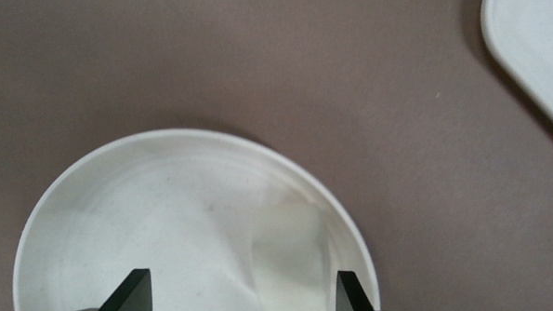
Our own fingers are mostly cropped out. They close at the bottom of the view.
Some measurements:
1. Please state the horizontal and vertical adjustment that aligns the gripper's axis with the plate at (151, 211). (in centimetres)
5.4 cm left / 3.0 cm up
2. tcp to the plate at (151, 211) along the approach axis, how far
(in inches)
1.6 in
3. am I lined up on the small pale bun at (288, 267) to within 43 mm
yes
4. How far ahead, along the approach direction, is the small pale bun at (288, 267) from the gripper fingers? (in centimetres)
3.2 cm
